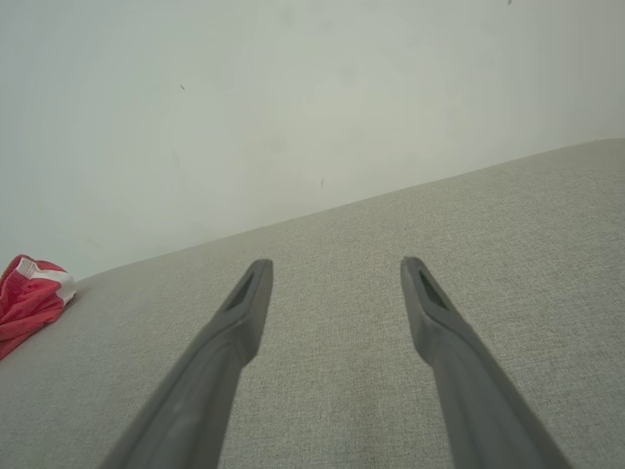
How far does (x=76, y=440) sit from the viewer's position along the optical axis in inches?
10.13

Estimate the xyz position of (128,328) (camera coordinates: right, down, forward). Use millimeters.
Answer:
(-204, 105, 367)

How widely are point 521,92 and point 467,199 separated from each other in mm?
328

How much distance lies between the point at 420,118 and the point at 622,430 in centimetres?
55.1

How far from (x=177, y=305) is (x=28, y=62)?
64.2 cm

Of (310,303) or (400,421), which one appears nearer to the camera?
(400,421)

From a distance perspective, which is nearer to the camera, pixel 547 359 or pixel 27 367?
pixel 547 359

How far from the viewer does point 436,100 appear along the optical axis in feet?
1.861

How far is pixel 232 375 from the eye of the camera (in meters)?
0.078

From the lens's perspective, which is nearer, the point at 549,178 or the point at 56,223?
the point at 549,178

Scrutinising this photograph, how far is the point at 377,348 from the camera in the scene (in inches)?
8.73

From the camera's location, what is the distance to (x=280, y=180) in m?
0.680

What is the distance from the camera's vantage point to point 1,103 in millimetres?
715

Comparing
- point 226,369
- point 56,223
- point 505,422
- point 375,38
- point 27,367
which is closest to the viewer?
point 505,422

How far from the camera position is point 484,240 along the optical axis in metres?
0.277

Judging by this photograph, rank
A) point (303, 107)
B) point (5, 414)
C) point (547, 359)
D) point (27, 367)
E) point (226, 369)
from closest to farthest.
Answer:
1. point (226, 369)
2. point (547, 359)
3. point (5, 414)
4. point (27, 367)
5. point (303, 107)

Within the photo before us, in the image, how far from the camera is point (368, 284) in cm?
28.2

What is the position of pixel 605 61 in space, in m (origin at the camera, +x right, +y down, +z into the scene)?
(0.491, -0.295, 0.490)

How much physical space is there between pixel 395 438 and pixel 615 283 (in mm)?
185

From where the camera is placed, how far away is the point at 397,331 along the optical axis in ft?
0.745

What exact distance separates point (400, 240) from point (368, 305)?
0.096 meters

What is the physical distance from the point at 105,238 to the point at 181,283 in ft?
1.696

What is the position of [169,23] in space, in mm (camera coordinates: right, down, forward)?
(-245, -365, 596)
